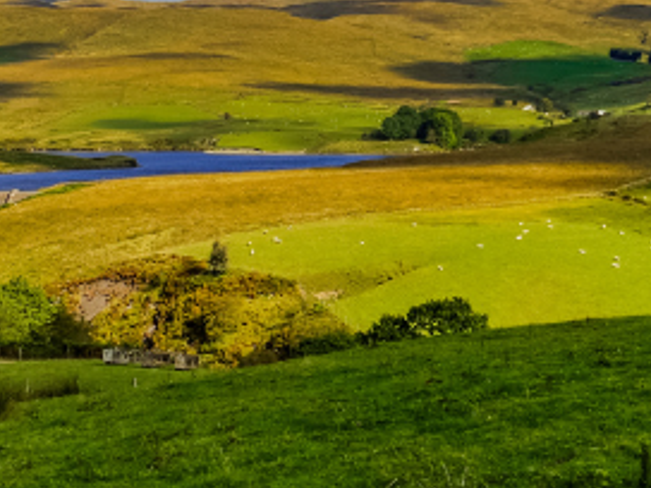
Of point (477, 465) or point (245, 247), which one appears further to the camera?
point (245, 247)

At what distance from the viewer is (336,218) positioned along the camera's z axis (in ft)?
237

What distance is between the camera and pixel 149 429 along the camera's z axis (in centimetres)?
2419

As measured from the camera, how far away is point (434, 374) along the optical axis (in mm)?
25101

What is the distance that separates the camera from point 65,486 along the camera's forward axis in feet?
66.1

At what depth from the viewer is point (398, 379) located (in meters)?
25.4

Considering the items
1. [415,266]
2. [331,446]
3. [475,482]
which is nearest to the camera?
[475,482]

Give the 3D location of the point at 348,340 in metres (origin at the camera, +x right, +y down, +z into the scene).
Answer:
(0.99, 4.28, 41.56)

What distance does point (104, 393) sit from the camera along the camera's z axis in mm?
33085

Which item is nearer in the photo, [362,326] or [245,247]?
[362,326]

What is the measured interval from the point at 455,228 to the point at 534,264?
35.9ft

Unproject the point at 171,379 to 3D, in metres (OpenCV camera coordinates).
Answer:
(-6.24, 5.34, 36.91)

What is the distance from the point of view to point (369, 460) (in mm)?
18450

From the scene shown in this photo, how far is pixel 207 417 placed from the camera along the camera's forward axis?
2454 cm

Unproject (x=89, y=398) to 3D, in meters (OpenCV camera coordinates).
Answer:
(-8.14, 5.23, 31.59)

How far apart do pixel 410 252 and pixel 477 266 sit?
5697mm

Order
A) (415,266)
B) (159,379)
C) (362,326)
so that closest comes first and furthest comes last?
(159,379)
(362,326)
(415,266)

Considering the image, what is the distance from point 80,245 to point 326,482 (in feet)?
186

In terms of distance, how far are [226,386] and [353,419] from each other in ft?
27.7

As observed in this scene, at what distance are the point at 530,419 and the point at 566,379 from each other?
128 inches

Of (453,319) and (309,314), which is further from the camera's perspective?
(309,314)

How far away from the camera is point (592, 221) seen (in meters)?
64.9

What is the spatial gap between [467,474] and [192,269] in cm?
4162
